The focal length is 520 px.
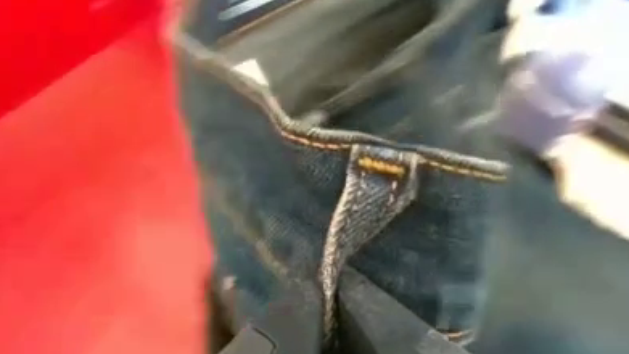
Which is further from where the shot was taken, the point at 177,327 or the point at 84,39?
the point at 84,39

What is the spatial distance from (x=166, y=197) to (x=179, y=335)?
15.2 cm

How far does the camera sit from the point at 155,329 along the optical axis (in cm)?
45.8

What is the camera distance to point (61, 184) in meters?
0.531

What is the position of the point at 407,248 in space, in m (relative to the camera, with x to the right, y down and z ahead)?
(0.020, 0.016, 0.117)

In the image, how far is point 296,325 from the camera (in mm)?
73

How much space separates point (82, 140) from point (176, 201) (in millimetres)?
135

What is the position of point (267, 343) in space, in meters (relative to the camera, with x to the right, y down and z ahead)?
(-0.006, 0.022, 0.068)

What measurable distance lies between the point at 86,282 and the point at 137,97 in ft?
0.796

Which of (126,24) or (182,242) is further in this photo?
(126,24)

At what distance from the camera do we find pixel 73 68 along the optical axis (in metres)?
0.627

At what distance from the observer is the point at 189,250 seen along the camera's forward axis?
20.04 inches

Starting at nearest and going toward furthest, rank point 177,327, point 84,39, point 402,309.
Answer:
point 402,309 < point 177,327 < point 84,39

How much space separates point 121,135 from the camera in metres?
0.579

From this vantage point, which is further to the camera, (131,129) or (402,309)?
(131,129)

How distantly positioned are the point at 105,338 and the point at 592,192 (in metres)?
0.560

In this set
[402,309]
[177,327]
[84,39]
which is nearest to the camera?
[402,309]

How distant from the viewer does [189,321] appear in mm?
467

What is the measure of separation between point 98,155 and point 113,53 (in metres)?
0.163

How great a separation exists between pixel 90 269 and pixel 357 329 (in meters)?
0.467

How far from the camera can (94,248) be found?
49.5 cm

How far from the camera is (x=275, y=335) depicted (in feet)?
0.230

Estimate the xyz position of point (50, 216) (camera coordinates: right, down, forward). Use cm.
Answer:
(-26.9, 4.0, 50.8)
